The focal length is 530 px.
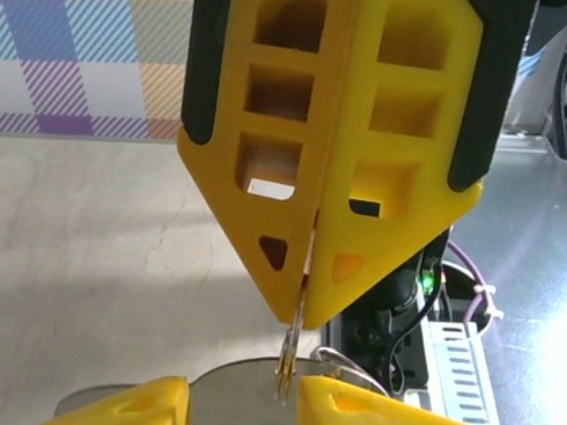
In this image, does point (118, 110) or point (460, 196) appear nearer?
point (460, 196)

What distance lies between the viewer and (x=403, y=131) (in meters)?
0.093

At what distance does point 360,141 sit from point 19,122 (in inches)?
32.92

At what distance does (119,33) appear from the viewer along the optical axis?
0.694 meters

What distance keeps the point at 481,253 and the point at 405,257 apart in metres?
0.516

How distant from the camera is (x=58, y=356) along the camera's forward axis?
1.501ft

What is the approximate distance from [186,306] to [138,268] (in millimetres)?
73

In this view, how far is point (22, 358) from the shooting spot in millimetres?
454

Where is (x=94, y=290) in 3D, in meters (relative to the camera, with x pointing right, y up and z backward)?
(-0.188, -0.077, -0.515)

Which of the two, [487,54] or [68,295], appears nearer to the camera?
[487,54]

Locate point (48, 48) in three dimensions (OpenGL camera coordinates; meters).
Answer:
(-0.329, 0.230, -0.711)

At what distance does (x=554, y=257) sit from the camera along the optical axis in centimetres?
56.7

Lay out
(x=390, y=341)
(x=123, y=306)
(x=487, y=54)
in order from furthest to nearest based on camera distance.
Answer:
1. (x=123, y=306)
2. (x=390, y=341)
3. (x=487, y=54)

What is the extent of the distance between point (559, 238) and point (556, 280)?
6.5 centimetres

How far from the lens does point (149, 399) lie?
8.1 centimetres

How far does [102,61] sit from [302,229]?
2.352 feet

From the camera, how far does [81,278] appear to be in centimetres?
52.5

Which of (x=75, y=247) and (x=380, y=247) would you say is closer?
(x=380, y=247)

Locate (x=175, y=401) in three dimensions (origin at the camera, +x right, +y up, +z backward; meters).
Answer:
(-0.016, -0.029, -0.080)

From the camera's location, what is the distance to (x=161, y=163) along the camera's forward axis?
67.5cm

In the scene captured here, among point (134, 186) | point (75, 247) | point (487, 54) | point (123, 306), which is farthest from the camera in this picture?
point (134, 186)

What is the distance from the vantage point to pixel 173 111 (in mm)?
770

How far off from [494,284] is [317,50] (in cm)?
50.0
